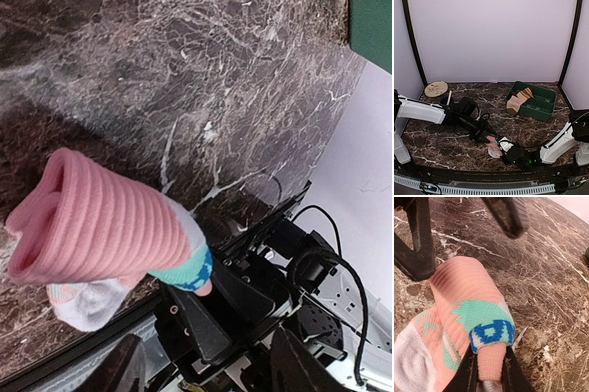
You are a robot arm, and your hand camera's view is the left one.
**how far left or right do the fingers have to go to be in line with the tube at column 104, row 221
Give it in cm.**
Left 3.1 centimetres.

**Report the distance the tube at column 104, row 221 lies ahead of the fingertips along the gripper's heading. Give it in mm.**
8 millimetres.

